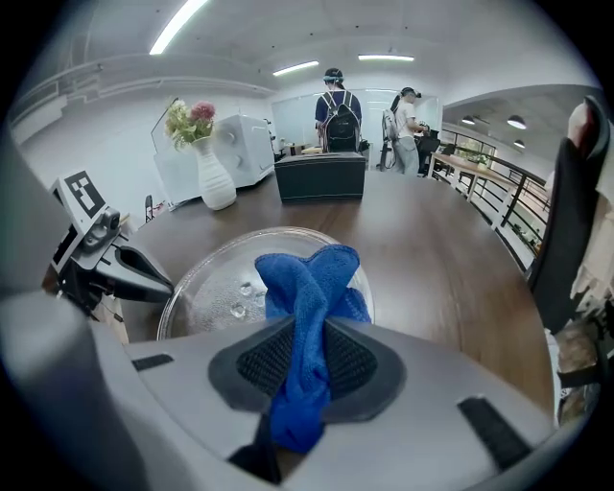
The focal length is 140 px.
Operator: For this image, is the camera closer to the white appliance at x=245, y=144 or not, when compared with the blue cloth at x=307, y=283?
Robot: No.
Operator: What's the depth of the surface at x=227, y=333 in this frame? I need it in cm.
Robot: Roughly 6.7 cm.
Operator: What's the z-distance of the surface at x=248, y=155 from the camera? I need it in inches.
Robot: Roughly 16.8 in.
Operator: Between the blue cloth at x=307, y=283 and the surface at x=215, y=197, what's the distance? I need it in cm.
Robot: Roughly 39.7 cm.
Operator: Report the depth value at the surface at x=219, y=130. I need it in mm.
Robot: Roughly 353 mm.
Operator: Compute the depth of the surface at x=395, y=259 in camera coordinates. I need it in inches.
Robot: Roughly 7.0 in.
